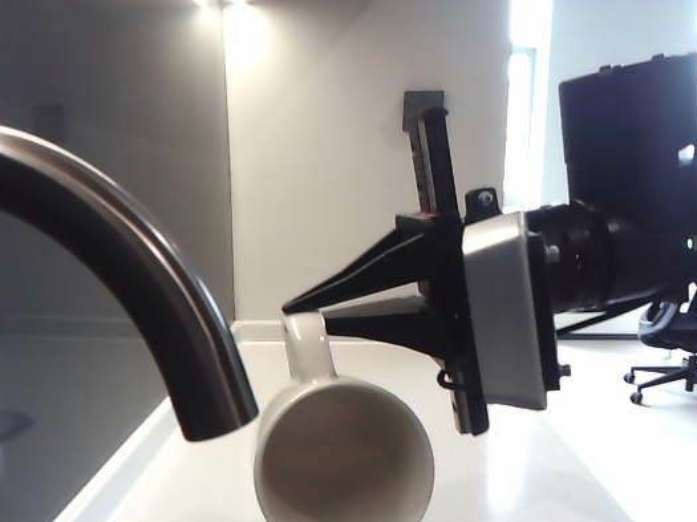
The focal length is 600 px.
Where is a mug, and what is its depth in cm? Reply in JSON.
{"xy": [343, 472], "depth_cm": 31.8}
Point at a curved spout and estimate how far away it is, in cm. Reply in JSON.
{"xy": [0, 166], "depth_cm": 16.1}
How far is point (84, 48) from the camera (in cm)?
66.4
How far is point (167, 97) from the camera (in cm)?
93.7
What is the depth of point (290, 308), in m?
0.33
